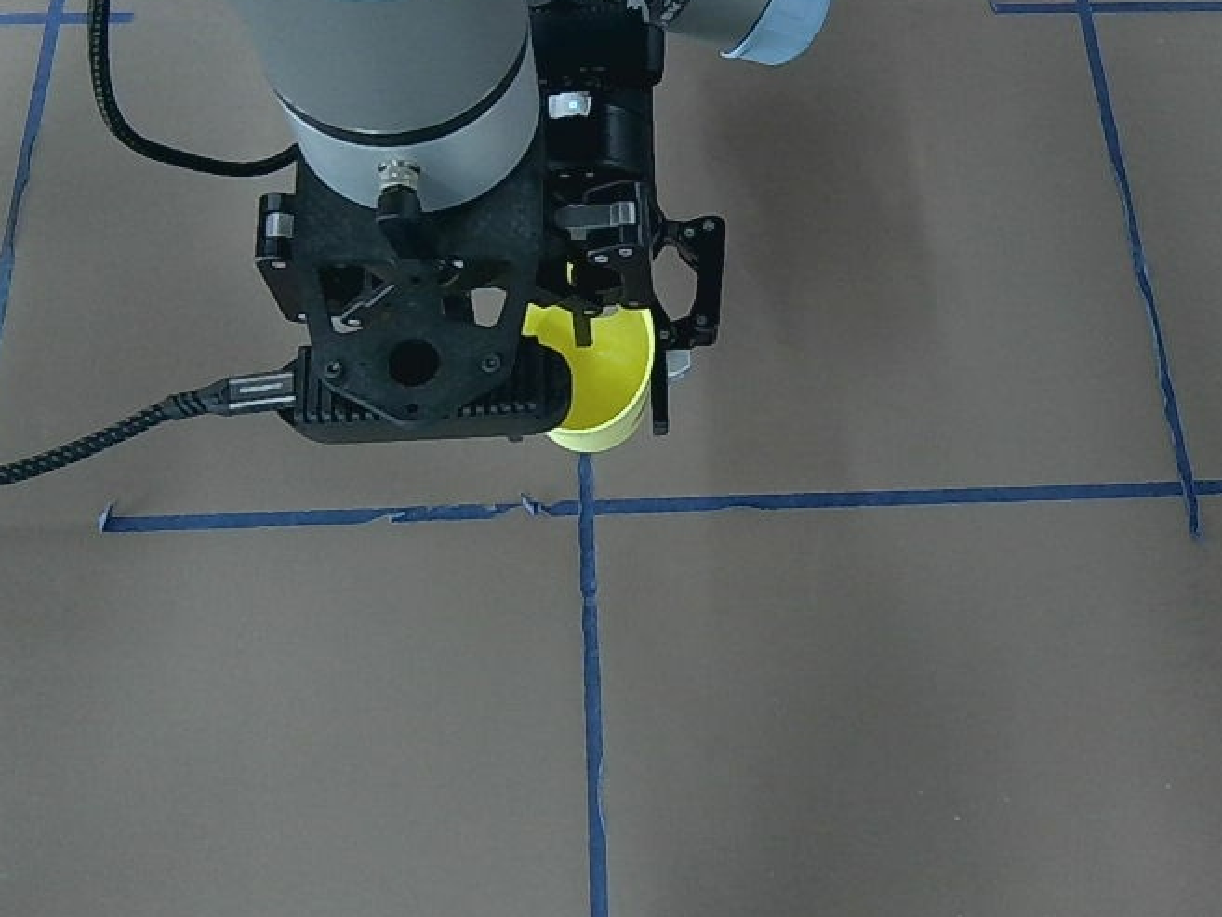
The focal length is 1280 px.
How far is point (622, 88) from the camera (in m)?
0.62
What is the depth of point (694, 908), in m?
0.74
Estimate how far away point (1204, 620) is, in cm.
81.9
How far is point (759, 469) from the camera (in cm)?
85.0
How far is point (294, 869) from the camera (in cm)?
74.1
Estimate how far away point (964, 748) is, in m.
0.78
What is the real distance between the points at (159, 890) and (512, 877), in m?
0.20
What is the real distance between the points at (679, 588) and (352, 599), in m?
0.21
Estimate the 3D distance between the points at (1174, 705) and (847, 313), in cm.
32.8
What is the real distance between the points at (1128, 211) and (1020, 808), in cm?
43.7
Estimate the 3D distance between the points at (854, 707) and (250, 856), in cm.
36.7
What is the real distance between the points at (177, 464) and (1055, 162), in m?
0.66
